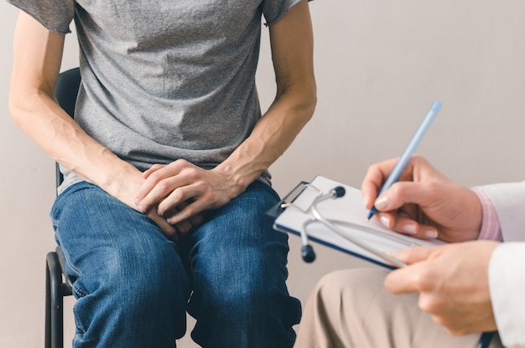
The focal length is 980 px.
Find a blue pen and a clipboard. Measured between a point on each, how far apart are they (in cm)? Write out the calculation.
Blue pen: pixel (408, 151), depth ≈ 114.0 cm
Clipboard: pixel (343, 219), depth ≈ 116.7 cm
Gap across the image ≈ 10.9 cm
Depth gap = 116.7 − 114.0 = 2.7 cm
Straight-line distance = √(gap across the image² + depth gap²) = √(10.9² + 2.7²) = 11.2 cm
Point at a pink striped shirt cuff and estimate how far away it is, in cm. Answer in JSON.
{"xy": [488, 218], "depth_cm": 118.1}
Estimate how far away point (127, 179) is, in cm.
148.2
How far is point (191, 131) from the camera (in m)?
1.581
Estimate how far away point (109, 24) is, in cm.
153.5
